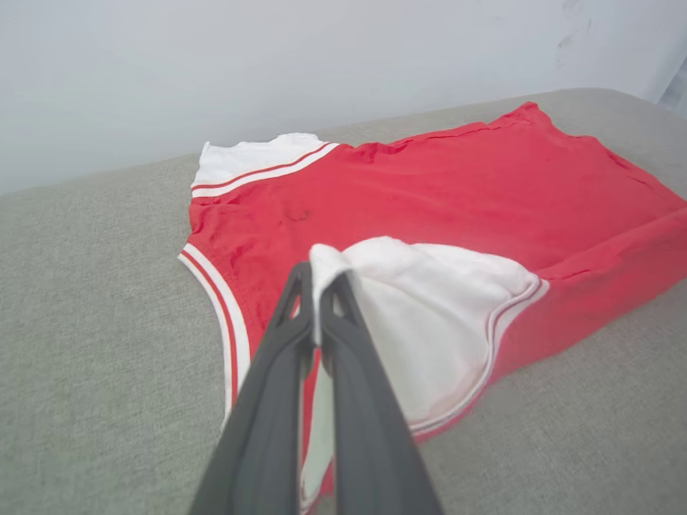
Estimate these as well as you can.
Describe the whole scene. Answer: A red garment with white parts and striped trim lies spread out on a grey surface in front of a pale wall. A dark gripper reaches in from the bottom of the photo, and its tips are at a white part of the cloth, which is bunched up.
in the picture how much farther away pixel (655, 22) is than pixel (128, 102)
[centimetres] No need to be exact. Reply in plain English. Answer: By about 26 centimetres.
Pick the nearer of pixel (207, 441) and the pale wall at (162, 70). Reply in plain English. Answer: Pixel (207, 441) is closer to the camera.
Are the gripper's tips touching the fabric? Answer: Yes, the tips are holding a white part of the fabric.
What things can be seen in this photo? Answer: A red and white garment, a grey surface, a pale wall and a dark gripper are in view.
Say the depth of pixel (108, 282). [centimetres] No need to be exact. Reply in plain English. Answer: Estimated at 25 centimetres.
